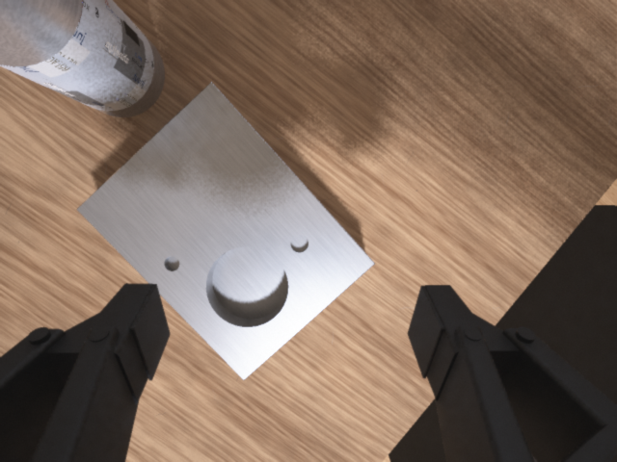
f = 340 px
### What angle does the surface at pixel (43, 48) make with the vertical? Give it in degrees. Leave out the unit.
0

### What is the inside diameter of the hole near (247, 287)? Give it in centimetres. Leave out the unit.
5

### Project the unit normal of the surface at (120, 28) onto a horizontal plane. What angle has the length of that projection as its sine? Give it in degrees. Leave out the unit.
90

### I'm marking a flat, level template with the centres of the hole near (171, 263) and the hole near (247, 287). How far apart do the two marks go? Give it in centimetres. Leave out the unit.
4

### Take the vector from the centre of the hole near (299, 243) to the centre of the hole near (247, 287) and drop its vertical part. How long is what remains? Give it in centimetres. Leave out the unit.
4

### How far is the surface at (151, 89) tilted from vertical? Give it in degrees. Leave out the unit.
0

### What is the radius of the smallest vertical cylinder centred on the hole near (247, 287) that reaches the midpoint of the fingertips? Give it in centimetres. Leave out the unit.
3

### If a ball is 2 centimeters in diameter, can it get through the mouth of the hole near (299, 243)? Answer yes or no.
no

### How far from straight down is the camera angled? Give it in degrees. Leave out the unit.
5

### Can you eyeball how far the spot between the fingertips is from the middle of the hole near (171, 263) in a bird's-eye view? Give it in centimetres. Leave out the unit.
7

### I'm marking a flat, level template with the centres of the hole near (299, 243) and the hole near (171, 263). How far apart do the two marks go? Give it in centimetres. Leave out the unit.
7

